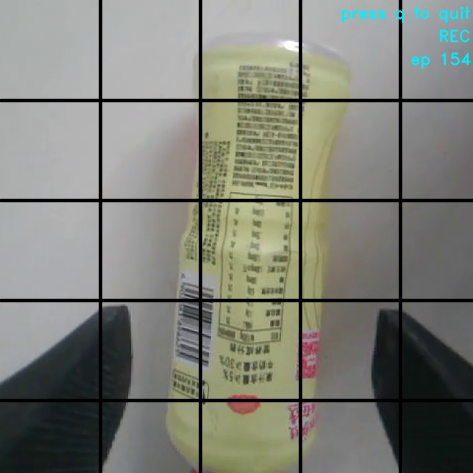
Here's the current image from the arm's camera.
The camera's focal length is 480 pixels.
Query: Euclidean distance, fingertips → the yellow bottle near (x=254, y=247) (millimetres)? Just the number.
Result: 60
